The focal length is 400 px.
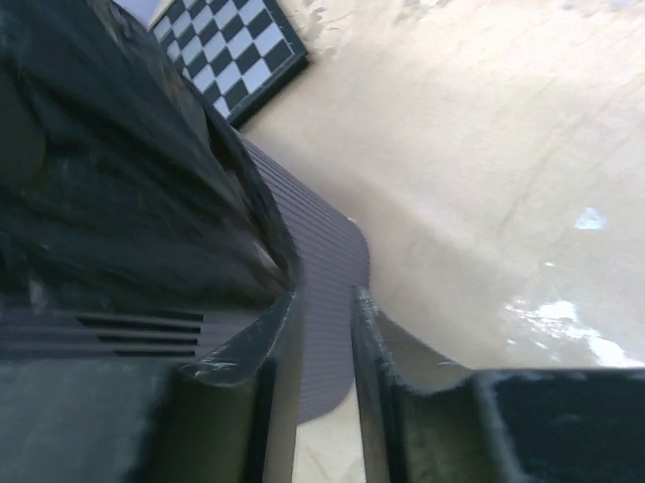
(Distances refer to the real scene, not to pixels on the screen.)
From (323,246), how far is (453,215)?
0.130 meters

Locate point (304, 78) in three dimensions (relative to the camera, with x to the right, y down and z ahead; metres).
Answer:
(-0.031, -0.201, 0.470)

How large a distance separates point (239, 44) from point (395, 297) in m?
0.395

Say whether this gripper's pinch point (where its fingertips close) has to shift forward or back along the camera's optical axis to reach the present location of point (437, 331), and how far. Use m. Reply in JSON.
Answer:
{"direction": "forward", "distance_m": 0.177}

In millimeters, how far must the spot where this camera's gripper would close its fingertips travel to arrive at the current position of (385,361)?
71

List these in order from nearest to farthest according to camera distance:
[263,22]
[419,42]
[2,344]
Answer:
[2,344]
[419,42]
[263,22]

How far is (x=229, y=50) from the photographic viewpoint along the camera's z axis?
0.526 meters

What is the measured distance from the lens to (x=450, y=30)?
0.384 metres

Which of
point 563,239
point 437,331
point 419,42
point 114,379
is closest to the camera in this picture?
point 114,379

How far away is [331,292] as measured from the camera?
288mm

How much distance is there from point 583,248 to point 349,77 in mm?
290

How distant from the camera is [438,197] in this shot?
1.153ft

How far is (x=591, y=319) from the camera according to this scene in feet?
0.898

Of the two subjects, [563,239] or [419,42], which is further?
[419,42]

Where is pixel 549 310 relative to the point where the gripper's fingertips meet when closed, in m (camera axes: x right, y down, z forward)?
(0.162, 0.028, 0.138)

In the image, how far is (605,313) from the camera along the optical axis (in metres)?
0.270

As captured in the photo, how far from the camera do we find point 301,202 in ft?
0.856

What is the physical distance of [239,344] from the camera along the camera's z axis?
0.090 meters

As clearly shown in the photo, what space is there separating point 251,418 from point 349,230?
28.0cm

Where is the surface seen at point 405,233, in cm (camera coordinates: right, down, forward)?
(6.8, -1.2, 36.0)

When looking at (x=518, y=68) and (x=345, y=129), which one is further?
(x=345, y=129)

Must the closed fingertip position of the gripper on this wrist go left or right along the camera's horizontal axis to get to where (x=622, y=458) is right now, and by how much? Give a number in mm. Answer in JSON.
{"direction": "right", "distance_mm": 23}

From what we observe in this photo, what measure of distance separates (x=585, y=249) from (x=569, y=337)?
0.213 ft

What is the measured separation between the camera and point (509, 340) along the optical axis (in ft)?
0.975

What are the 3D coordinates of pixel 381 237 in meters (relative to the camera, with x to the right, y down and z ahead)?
(0.048, -0.009, 0.372)

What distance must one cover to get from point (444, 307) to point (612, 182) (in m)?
0.153

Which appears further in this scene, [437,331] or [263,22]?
[263,22]
